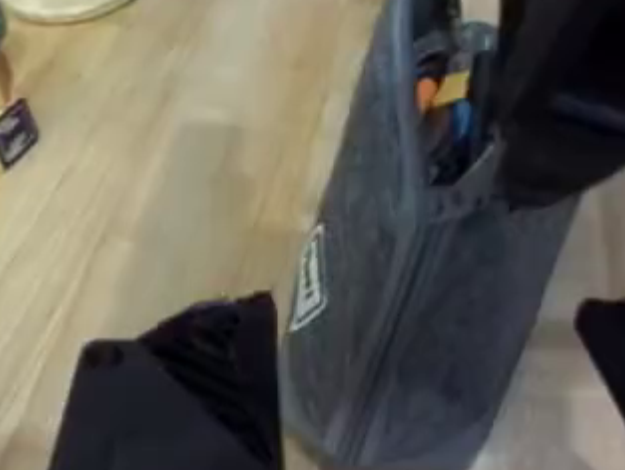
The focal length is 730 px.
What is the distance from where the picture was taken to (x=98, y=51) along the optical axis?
1.436ft

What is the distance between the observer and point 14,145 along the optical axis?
0.37 meters

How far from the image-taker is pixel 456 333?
0.23 metres

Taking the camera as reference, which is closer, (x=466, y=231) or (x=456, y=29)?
(x=466, y=231)

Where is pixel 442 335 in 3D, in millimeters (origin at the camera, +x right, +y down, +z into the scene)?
(40, 31, 228)

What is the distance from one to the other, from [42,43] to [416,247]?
329mm

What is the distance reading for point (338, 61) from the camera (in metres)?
0.43

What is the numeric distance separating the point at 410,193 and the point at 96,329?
158mm

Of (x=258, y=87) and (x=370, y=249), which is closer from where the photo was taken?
(x=370, y=249)

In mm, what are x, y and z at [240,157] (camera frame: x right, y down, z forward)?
(-37, -40, 374)

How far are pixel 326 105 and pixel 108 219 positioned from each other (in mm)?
134

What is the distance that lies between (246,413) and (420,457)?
0.427 ft

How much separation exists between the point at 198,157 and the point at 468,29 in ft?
0.49

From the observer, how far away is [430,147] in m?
0.33

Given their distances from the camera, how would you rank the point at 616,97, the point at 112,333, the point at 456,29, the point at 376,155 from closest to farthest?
the point at 616,97 < the point at 376,155 < the point at 112,333 < the point at 456,29

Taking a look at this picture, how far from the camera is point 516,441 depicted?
0.27m

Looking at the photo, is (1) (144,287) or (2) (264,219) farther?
(2) (264,219)

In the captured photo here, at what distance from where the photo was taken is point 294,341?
26.1 centimetres

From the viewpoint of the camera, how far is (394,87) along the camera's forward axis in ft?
0.80

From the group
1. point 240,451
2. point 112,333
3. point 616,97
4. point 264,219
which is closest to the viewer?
point 240,451

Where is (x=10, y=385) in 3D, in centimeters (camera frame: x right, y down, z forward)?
(-12.3, 6.1, 28.7)

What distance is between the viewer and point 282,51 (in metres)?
0.43

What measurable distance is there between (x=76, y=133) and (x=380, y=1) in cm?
20.8
